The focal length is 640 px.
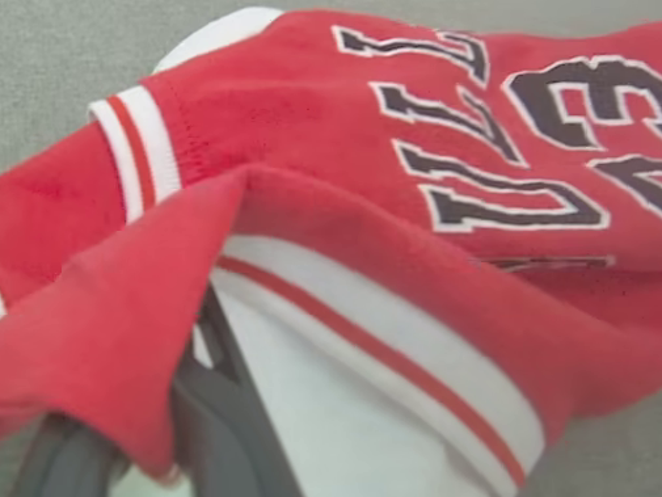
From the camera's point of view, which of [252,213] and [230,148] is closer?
[252,213]

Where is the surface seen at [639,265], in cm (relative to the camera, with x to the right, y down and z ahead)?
(8.7, 0.5, 21.6)

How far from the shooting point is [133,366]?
7.7 cm

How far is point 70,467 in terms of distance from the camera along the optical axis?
0.212ft

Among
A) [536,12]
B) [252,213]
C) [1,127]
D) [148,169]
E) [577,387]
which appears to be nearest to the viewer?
[252,213]

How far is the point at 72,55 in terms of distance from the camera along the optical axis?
23.8 centimetres

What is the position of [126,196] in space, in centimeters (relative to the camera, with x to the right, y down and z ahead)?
(-5.0, -1.4, 15.3)

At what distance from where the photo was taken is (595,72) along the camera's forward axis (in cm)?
28.3

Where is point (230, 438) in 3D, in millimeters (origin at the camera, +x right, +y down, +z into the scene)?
(-11, 21, 70)

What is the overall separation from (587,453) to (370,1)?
243 millimetres

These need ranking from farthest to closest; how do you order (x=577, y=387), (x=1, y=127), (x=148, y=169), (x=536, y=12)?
(x=536, y=12) → (x=1, y=127) → (x=577, y=387) → (x=148, y=169)

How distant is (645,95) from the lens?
286mm

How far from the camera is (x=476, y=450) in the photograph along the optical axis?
0.498ft

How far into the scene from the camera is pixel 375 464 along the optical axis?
137mm

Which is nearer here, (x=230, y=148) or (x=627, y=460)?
(x=230, y=148)

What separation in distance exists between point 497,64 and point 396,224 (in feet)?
0.46

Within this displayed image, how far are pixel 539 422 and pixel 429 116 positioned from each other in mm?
87

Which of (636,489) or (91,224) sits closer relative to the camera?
(91,224)

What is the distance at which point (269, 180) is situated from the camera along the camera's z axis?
133 millimetres

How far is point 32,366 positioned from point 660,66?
0.30 metres

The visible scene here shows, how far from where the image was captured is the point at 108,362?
0.249 feet

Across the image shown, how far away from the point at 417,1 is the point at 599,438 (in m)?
0.25
